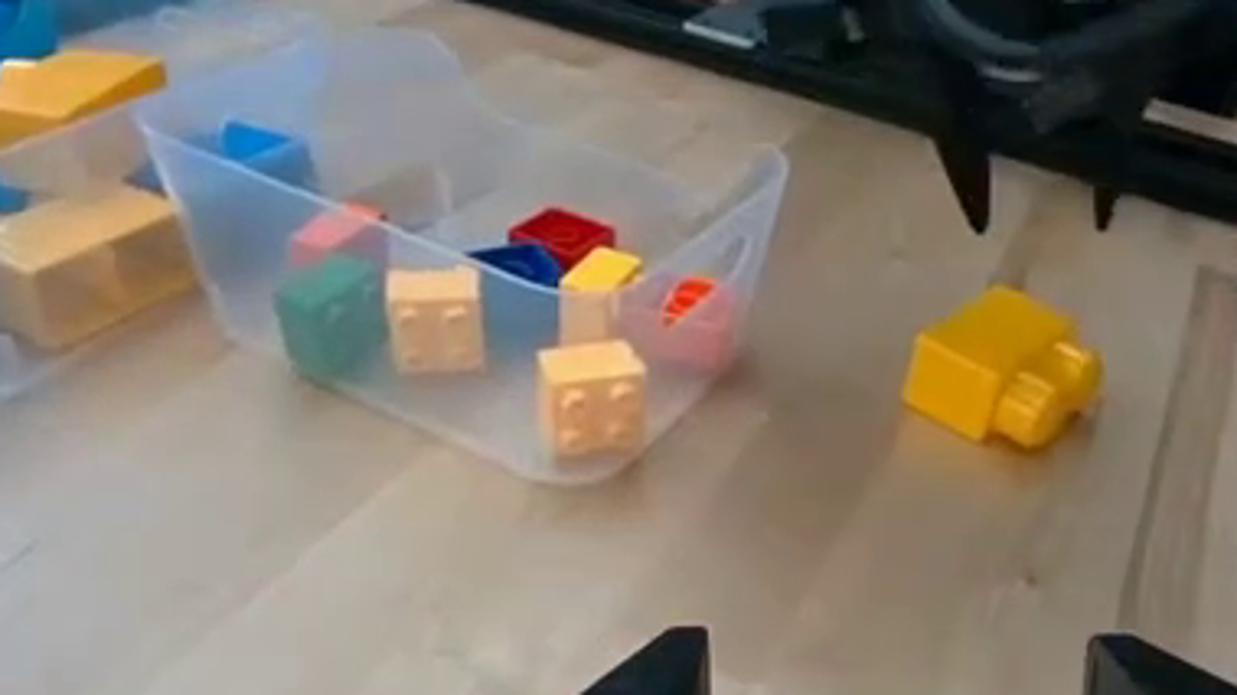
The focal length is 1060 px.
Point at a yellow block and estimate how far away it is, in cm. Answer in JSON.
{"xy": [1003, 376], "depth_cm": 39.5}
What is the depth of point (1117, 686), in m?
0.094
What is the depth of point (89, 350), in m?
0.378
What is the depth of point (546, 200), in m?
0.498
